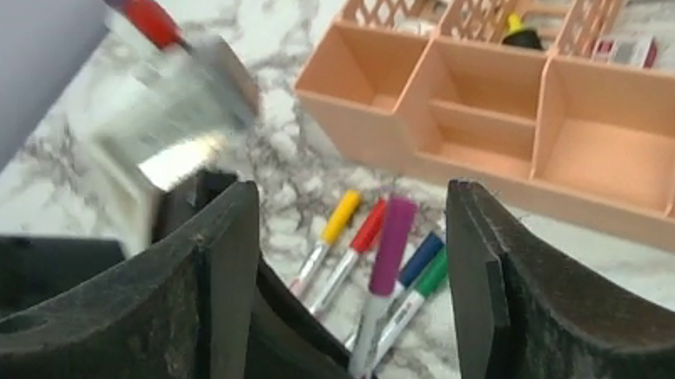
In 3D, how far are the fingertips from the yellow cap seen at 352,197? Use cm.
about 33.1 cm
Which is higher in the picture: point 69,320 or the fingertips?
the fingertips
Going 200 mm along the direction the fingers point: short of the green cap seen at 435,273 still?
no
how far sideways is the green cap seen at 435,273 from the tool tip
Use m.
right 0.041 m
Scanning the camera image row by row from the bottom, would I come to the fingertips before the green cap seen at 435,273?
no
